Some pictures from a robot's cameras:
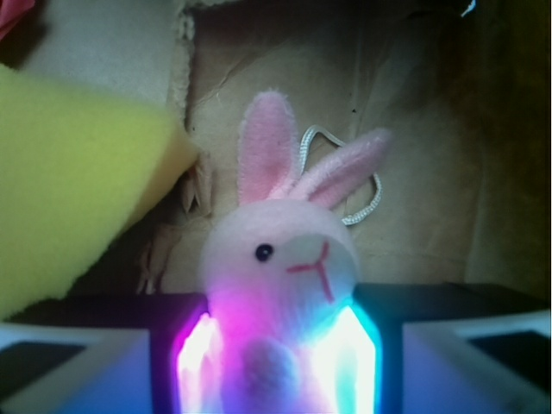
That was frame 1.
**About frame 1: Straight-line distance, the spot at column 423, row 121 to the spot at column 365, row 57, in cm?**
The distance is about 2.4 cm.

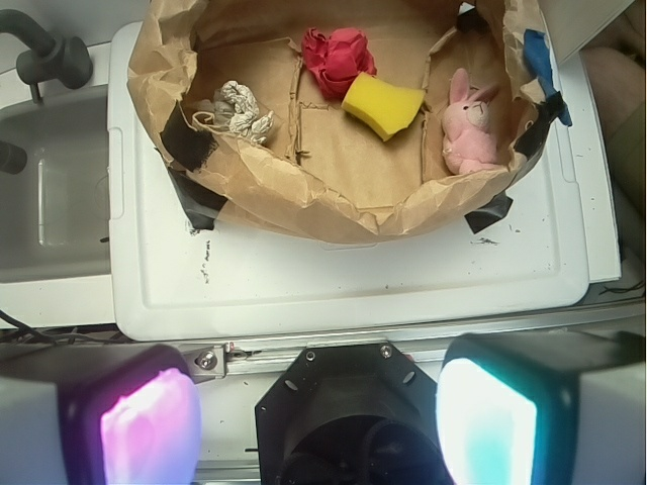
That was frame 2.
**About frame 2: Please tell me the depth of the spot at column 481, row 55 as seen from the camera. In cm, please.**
27.3 cm.

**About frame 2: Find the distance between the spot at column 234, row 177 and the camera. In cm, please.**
About 16.9 cm.

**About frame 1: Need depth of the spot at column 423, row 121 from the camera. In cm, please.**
Estimated at 7.6 cm.

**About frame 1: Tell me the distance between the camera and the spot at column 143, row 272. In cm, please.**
6.7 cm, roughly.

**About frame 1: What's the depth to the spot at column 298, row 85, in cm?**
Close to 7.7 cm.

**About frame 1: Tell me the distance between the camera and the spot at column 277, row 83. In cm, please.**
Somewhere near 7.6 cm.

